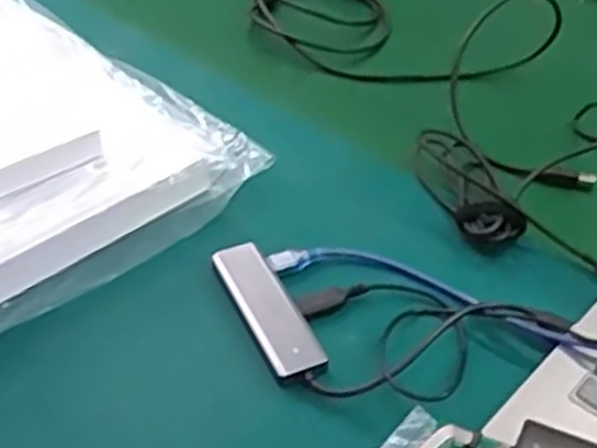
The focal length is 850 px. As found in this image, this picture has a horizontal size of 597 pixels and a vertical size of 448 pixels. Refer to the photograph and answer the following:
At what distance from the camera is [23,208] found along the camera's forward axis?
0.485 m

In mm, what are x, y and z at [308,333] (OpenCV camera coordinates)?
(6, 60, 463)

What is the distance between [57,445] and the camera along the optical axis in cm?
42.7

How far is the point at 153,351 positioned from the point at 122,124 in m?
0.166

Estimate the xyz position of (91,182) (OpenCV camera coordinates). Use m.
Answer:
(-0.120, -0.023, 0.510)

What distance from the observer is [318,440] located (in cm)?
42.1

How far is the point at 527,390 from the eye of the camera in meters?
0.431

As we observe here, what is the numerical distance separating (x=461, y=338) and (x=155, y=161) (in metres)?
0.217

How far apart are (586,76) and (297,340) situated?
49.3 cm

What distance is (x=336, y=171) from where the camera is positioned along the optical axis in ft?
1.899

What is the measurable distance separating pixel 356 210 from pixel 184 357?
0.163 meters

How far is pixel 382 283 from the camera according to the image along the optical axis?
1.651ft

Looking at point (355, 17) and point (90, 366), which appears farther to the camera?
point (355, 17)

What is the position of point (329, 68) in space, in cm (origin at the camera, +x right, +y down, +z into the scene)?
(2.8, -13.1, 73.3)

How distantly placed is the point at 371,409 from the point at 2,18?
456 millimetres

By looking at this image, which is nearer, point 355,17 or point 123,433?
point 123,433

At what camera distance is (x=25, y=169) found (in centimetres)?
50.8

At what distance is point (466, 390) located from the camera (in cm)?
42.9

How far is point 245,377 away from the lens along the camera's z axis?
45.1 centimetres

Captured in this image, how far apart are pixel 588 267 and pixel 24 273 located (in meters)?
0.335
